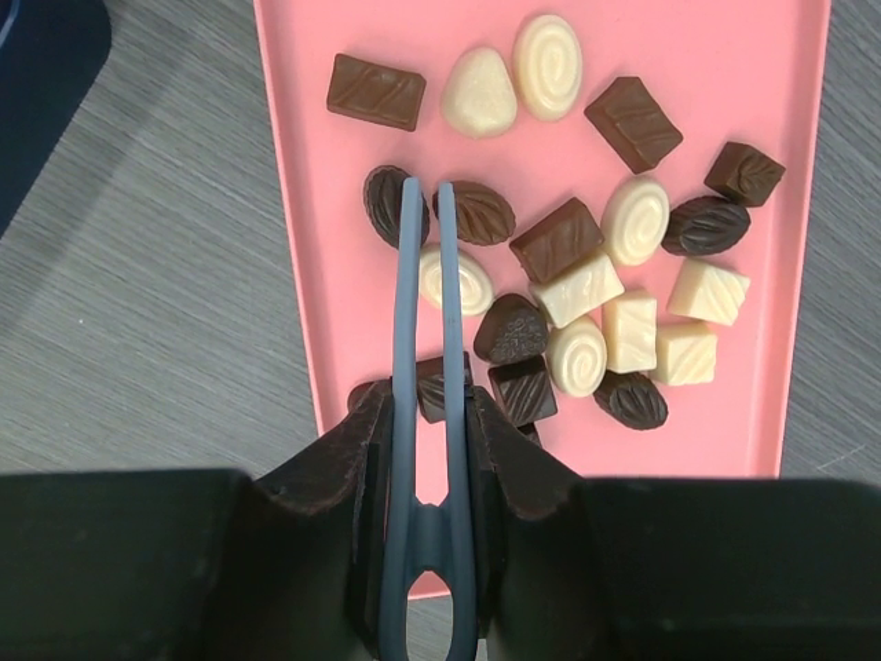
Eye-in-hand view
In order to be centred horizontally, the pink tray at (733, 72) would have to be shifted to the left.
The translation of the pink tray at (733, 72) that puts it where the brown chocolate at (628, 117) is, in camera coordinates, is 0.048 m left, 0.024 m down and 0.012 m back.
